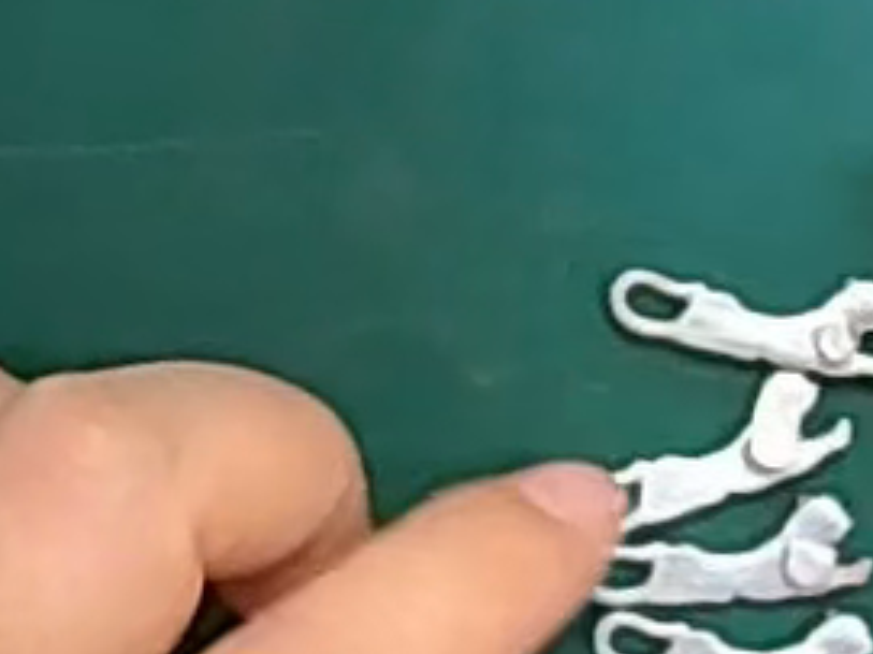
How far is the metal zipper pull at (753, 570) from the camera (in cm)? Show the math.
Opposite edges: (596, 599), (852, 530)
Real span ~ 2.6 cm
Span in the image = sqrt((852 - 596)**2 + (599 - 530)**2) = 265 px
Focal length ~ 2070 px
Distance = focal length * real span / span in the image = 2070 * 2.6 / 265 = 20.3 cm
